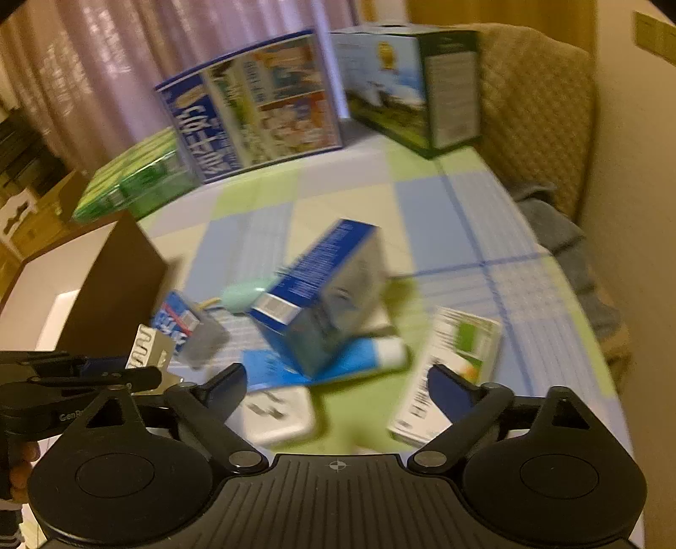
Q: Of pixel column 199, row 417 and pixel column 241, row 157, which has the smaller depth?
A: pixel column 199, row 417
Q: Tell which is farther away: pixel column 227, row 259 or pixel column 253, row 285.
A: pixel column 227, row 259
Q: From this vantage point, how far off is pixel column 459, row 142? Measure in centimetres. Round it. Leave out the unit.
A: 45
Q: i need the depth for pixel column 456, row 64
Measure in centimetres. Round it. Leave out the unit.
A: 34
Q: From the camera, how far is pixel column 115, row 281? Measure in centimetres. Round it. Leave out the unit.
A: 31
